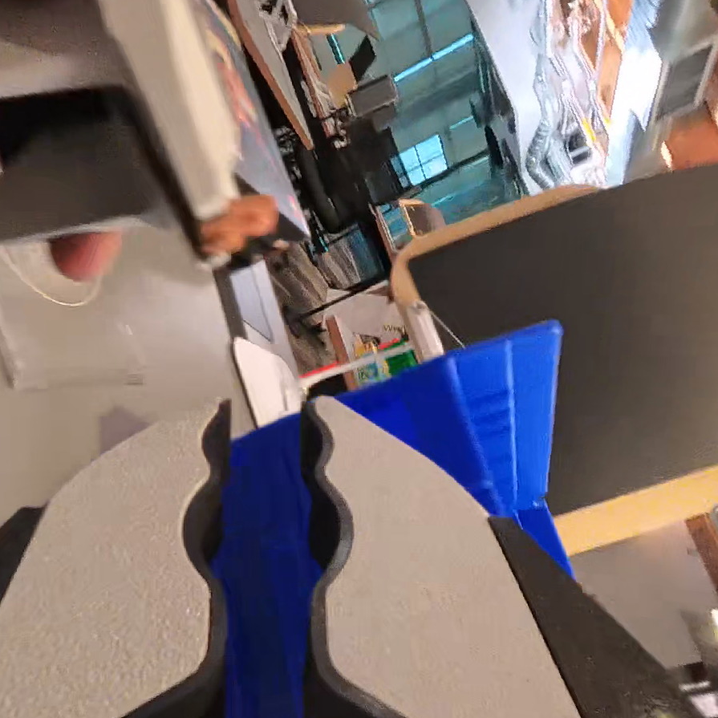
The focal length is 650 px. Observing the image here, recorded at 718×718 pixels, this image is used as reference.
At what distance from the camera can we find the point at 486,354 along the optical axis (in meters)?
0.306

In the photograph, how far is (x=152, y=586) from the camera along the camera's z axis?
7.6cm

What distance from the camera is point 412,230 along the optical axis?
490.1 cm

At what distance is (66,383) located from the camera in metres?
0.313

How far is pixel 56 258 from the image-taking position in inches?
6.20

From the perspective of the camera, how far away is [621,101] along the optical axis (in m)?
5.204

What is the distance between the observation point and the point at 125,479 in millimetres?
95

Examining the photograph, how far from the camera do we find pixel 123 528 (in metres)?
0.085
